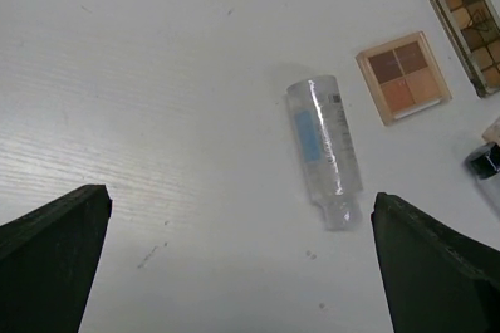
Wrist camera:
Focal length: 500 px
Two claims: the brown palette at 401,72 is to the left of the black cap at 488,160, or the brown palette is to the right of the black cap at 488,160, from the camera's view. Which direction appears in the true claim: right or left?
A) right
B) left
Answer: B)
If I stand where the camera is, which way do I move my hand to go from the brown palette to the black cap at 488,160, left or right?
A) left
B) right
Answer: B)
